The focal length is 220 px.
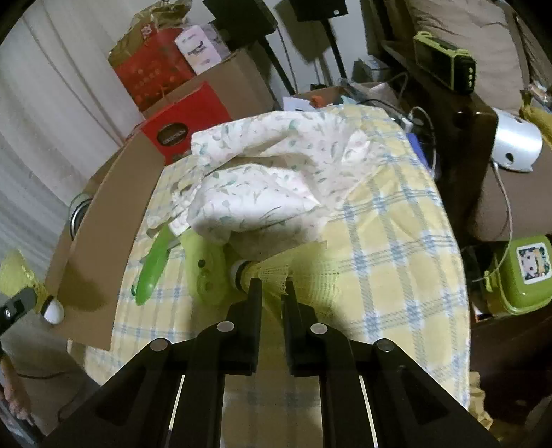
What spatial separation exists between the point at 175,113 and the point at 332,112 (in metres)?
0.461

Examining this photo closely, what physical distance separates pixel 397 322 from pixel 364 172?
5.39 inches

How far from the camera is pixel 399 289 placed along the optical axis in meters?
0.128

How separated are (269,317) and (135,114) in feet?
2.509

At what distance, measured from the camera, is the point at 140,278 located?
0.217m

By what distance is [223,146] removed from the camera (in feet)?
0.494

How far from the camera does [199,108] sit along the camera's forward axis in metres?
0.511

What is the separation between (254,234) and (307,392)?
0.121 metres

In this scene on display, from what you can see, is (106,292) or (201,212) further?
(106,292)

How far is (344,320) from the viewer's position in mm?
132

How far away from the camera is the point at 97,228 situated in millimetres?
219

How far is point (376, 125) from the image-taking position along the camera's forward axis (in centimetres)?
22.5

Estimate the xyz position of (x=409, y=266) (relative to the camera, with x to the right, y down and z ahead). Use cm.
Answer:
(9.6, 3.0, 13.3)

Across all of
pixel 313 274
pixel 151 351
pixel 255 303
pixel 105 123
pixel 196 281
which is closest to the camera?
pixel 151 351

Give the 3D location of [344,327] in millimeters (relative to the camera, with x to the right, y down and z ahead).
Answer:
(46, 69, 129)

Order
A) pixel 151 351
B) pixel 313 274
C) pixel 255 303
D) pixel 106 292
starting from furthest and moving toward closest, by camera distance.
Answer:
pixel 106 292
pixel 313 274
pixel 255 303
pixel 151 351

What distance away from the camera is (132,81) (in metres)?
0.477

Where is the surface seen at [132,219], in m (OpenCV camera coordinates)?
(-0.224, -0.008, 0.288)

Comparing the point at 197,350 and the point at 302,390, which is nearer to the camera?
the point at 197,350

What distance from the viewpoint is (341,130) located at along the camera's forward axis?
0.505 feet

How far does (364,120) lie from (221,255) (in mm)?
230

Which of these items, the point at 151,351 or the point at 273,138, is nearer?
the point at 151,351

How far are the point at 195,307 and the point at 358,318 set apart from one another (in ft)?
0.464
